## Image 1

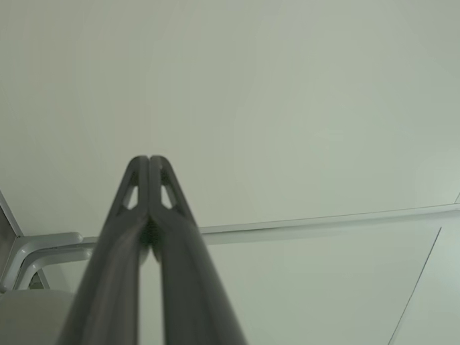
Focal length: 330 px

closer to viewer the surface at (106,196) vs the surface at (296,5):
surface at (296,5)
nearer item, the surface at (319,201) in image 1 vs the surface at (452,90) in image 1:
surface at (452,90) in image 1
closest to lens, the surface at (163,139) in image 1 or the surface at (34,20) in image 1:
surface at (34,20) in image 1
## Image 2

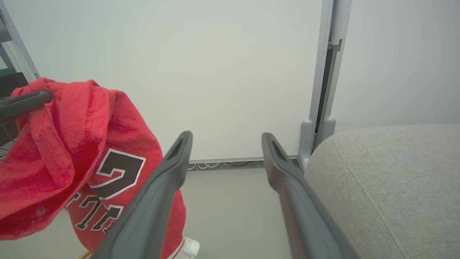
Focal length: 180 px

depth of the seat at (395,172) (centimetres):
24.7
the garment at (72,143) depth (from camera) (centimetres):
12.1
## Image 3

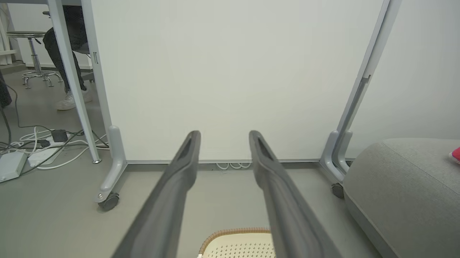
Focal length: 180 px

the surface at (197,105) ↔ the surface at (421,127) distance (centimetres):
115.3
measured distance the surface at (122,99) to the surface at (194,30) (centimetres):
35.5
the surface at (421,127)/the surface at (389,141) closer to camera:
surface at (389,141)
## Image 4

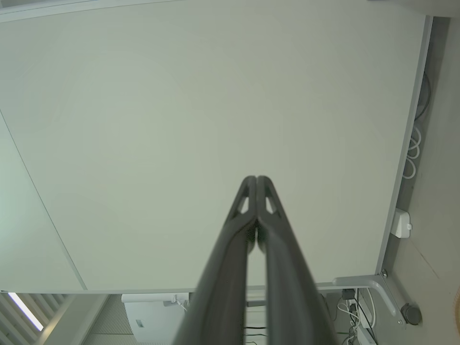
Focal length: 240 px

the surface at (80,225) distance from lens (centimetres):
85.2
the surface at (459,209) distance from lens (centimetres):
51.7
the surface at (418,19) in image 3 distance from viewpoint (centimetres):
62.0
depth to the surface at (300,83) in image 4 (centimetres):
58.6
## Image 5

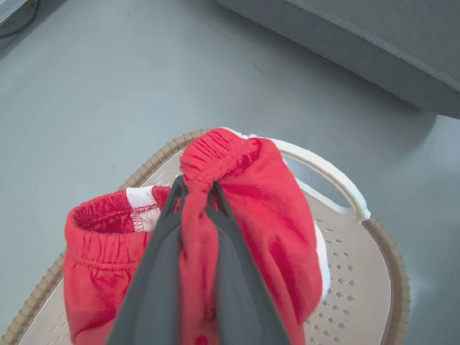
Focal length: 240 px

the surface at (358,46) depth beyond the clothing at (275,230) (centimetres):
24.2
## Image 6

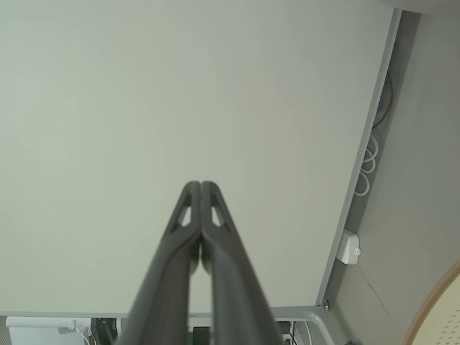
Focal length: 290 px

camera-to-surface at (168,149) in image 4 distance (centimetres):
70.0
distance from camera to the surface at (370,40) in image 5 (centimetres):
30.9
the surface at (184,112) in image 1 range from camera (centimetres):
67.7
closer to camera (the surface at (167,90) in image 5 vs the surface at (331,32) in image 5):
surface at (331,32) in image 5
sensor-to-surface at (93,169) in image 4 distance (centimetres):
75.1
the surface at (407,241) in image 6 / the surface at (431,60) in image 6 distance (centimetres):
39.8
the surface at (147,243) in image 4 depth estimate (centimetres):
86.5
